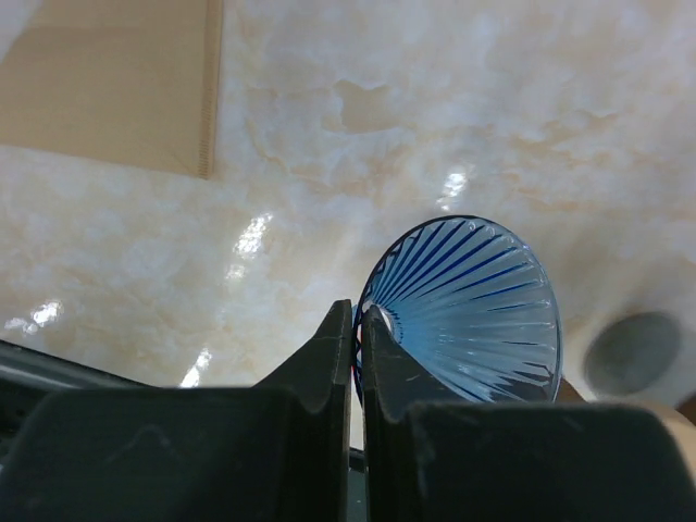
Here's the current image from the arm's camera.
Of the point at (208,159) and the blue ribbed dripper near (468,305), the one sitting further away is the point at (208,159).
The estimated distance from the point at (603,352) to the blue ribbed dripper near (468,305) is 245 mm.
The z-distance from the camera to the point at (651,193) is 291 mm.
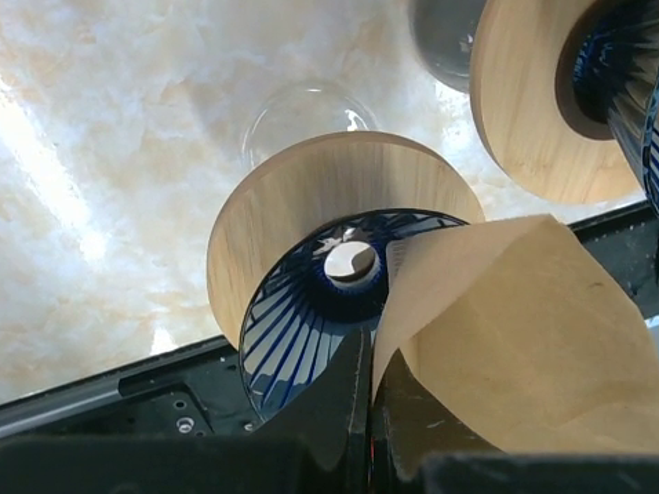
Of the point at (461,220) and the point at (623,359), the one sitting further away is the point at (461,220).
The estimated distance from the point at (461,220) to the filter near (525,345) is 81 mm.
The z-distance from the camera to the point at (204,340) is 417 mm.
